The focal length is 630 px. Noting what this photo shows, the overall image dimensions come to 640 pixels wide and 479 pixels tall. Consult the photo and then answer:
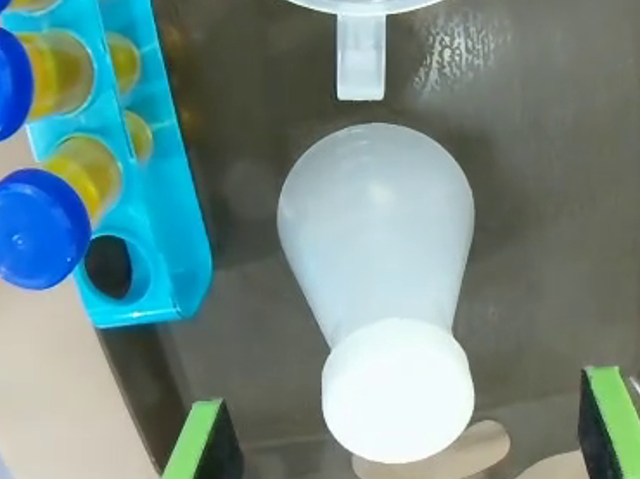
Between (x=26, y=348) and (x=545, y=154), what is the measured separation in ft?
0.94

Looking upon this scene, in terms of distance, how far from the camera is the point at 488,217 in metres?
0.28

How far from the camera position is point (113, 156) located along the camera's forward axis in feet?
0.70

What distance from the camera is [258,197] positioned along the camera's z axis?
0.908ft

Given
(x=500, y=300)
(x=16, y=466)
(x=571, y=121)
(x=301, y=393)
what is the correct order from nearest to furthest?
(x=571, y=121) → (x=500, y=300) → (x=301, y=393) → (x=16, y=466)

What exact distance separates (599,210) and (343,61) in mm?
171

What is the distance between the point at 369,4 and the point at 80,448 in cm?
31.9

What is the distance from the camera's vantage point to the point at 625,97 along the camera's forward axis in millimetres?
252

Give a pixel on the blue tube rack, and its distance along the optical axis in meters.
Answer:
(146,130), 0.228 meters

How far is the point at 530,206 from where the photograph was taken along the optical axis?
0.27 metres

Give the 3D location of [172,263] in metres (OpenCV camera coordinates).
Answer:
(-0.058, 0.010, 0.242)

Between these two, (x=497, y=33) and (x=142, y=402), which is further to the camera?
(x=142, y=402)

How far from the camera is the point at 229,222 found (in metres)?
0.28

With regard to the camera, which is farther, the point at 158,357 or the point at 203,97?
the point at 158,357

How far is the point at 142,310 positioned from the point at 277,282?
73mm

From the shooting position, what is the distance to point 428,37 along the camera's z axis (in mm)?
246

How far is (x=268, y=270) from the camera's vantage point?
29.1 centimetres

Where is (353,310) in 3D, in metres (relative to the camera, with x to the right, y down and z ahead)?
(0.009, 0.019, 0.167)
